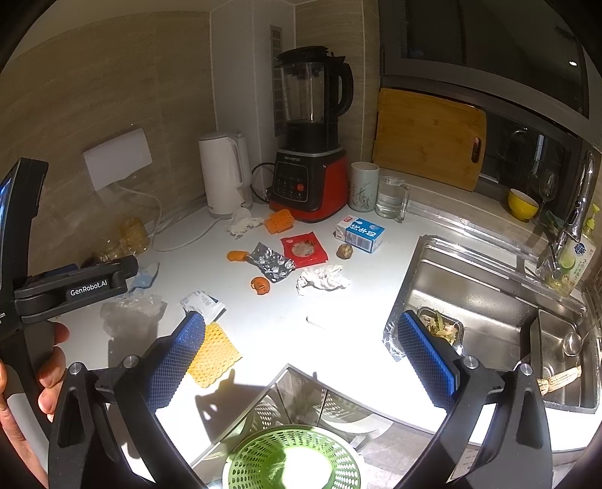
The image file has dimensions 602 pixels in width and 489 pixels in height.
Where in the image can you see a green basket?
[292,461]

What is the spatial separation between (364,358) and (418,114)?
0.744 meters

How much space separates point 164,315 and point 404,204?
66.2 centimetres

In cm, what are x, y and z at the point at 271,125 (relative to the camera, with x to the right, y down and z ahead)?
(-9.3, -37.9, 64.6)

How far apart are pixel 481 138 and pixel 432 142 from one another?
186mm

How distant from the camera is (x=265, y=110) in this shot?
60.1cm

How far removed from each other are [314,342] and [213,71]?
824 mm

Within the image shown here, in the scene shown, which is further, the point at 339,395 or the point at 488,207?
the point at 488,207

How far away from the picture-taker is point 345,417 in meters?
0.376

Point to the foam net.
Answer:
[215,356]

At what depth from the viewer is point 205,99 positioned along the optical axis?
1.994 feet

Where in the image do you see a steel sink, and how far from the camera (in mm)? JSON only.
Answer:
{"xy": [489, 312], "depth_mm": 522}

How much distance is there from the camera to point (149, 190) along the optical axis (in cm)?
57.2

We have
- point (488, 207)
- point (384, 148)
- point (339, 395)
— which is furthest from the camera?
point (384, 148)

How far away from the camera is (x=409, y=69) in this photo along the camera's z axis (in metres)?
0.527

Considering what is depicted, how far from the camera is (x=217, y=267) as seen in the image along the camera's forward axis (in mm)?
502

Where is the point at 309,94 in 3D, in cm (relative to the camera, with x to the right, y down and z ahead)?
(2.2, -38.6, 49.4)

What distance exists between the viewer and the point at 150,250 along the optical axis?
56.1 cm

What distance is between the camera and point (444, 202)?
599 mm

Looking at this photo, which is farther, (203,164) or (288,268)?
(203,164)
